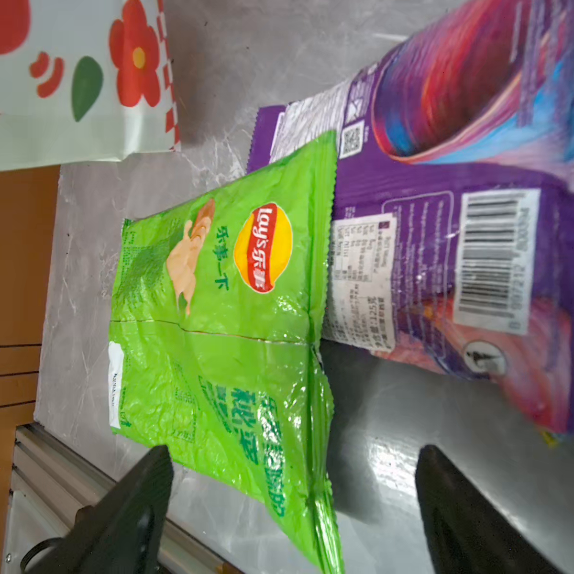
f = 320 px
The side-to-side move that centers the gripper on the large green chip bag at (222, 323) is 3.5 centimeters to the left.
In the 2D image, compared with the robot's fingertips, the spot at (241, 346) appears higher.
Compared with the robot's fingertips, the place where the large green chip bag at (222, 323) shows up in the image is higher.
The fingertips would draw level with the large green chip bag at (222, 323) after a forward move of 8.2 centimeters.
